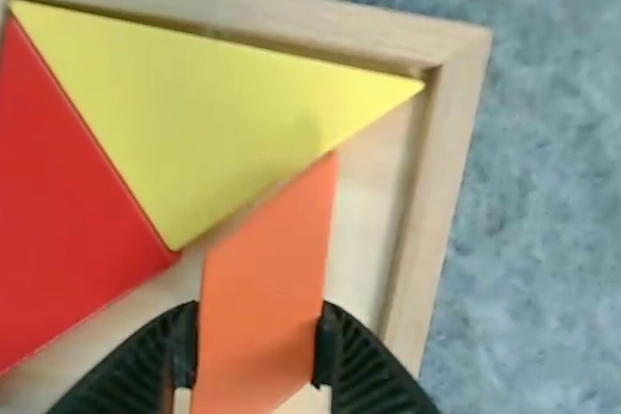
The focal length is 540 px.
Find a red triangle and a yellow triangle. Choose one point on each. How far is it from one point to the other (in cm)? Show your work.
Red triangle: pixel (62, 238), depth ≈ 12.6 cm
Yellow triangle: pixel (201, 121), depth ≈ 12.2 cm
Offset across the image ≈ 4.2 cm
Depth offset = 12.6 − 12.2 = 0.4 cm
Total distance = √(offset across the image² + depth offset²) = √(4.2² + 0.4²) = 4.2 cm
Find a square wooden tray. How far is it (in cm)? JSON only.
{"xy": [401, 166], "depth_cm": 12.8}
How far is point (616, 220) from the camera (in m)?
0.128
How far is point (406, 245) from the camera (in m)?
0.124
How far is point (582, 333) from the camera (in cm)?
13.1
